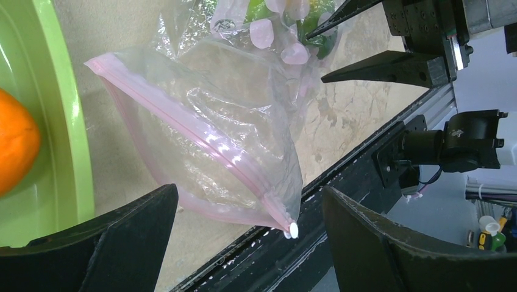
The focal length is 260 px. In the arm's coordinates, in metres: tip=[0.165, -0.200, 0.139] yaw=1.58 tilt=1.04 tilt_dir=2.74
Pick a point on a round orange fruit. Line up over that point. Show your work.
Round orange fruit: at (20, 135)
Going straight down, the gripper lands at: (176, 179)
Gap right in the picture ≈ -0.108 m
Gap up in the picture ≈ 0.030 m
Picture right, in the arm's axes = (cos(yaw), sin(yaw)) = (cos(1.58), sin(1.58)) = (-0.009, 1.000)
Picture up, in the arm's axes = (-sin(yaw), cos(yaw)) = (-1.000, -0.009)
Move = gap right × picture right + gap up × picture up = -0.108 × (-0.009, 1.000) + 0.030 × (-1.000, -0.009) = (-0.029, -0.108) m
New position = tip + move = (0.165, -0.200) + (-0.029, -0.108) = (0.136, -0.308) m
Length of the move = √((-0.029)² + (-0.108)²) = 0.112 m
Lined up before moving (within 0.02 m)? 0.112 ≥ 0.02, so no
